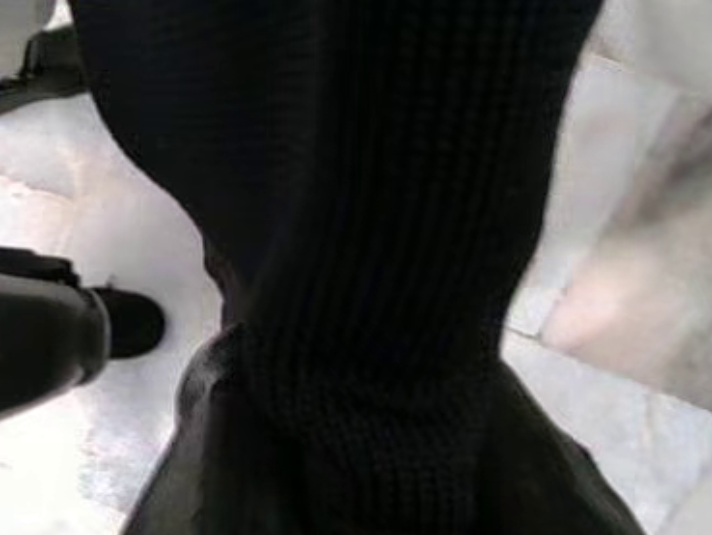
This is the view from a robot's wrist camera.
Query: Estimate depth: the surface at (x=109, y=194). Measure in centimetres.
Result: 77.9 cm.
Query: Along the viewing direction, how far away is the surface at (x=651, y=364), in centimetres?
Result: 86.3 cm.
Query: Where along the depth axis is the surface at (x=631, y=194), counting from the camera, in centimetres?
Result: 87.3 cm.
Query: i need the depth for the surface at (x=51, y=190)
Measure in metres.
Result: 0.773 m.
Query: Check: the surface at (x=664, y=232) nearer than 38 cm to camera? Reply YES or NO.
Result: NO.
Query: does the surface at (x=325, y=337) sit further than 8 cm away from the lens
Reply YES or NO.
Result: NO.
